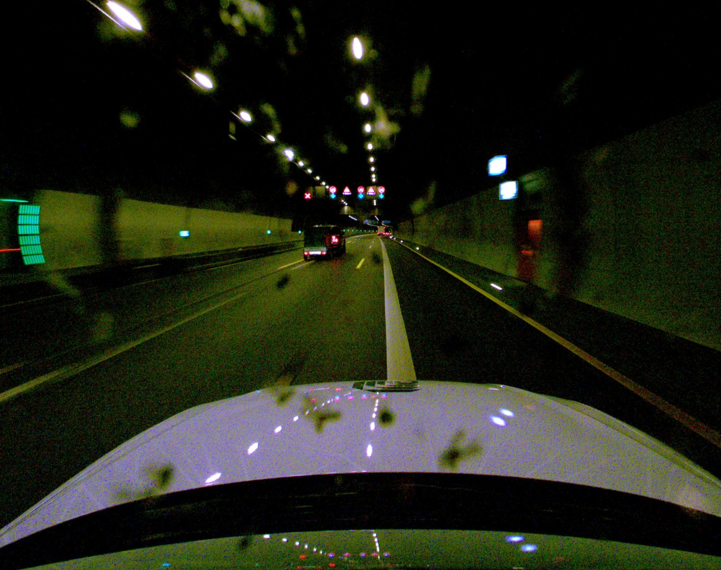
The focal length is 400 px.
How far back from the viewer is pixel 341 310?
7.82m

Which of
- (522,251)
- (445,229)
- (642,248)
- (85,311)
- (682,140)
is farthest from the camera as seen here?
(445,229)

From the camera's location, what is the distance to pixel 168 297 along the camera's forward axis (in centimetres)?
997

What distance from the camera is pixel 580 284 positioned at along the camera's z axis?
816 centimetres

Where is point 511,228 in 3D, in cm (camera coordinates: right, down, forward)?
(496, -182, 1292)

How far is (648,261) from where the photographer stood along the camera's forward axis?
6.19 m

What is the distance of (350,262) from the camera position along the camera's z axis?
18851 mm

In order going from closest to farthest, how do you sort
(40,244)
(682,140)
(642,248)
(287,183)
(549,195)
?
(682,140)
(642,248)
(549,195)
(40,244)
(287,183)

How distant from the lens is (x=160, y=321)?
7306 millimetres

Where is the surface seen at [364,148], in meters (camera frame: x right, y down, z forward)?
(0.23, -10.17, 29.32)

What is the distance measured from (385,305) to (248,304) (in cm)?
289

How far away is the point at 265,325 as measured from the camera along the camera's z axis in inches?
260

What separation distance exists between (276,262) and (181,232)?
954 cm

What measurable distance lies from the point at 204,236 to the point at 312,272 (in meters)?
17.3

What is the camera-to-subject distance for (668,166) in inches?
214

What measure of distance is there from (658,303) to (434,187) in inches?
789

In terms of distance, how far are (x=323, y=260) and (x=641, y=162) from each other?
51.4 feet

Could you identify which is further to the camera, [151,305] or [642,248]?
[151,305]

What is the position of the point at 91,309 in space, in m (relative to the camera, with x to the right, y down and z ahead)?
(-5.39, 0.45, 8.48)

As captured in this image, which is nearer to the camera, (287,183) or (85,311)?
(85,311)

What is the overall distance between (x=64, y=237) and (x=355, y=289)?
1326 centimetres

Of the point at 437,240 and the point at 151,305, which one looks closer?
the point at 151,305

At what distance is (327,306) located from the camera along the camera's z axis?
8.17 metres
